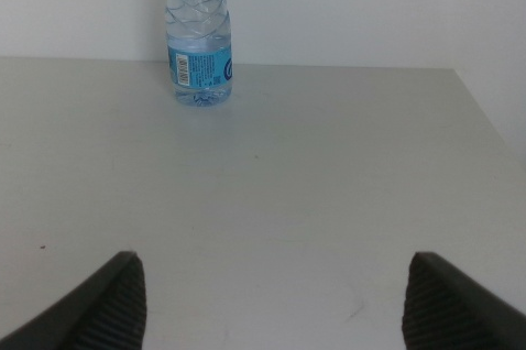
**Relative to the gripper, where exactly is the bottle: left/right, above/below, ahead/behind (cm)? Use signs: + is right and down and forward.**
-6.0, -3.9, 40.3

